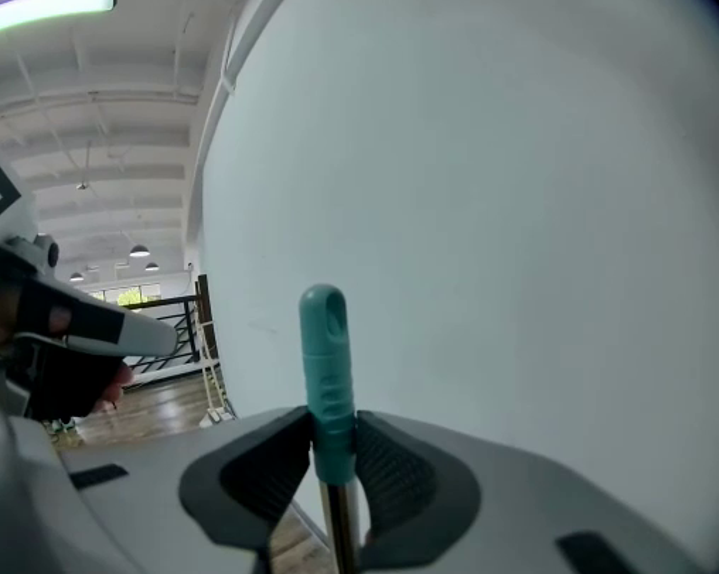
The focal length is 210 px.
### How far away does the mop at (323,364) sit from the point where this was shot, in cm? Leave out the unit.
9.4

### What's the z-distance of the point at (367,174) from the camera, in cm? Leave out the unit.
26.9

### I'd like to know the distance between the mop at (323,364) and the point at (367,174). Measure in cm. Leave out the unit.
25.7

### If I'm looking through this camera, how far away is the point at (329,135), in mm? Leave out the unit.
315

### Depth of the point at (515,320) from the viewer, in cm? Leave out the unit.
16.5

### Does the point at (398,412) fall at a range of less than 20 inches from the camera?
yes

